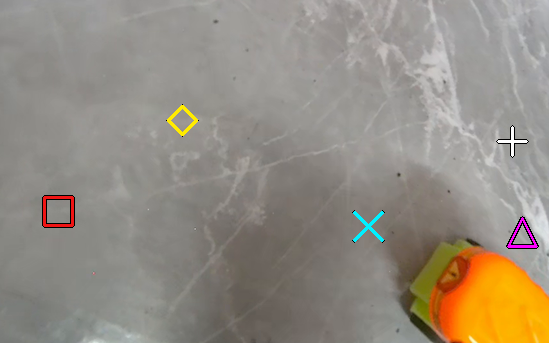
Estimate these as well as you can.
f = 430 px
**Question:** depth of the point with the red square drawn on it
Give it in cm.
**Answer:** 13.4 cm

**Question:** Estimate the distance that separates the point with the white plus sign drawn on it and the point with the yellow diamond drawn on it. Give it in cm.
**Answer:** 10.8 cm

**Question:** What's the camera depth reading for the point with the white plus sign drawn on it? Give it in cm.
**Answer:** 13.6 cm

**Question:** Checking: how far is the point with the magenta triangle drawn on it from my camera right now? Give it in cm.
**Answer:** 13.6 cm

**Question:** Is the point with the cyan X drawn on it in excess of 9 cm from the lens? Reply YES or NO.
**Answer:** YES

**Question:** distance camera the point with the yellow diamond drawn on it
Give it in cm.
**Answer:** 13.4 cm

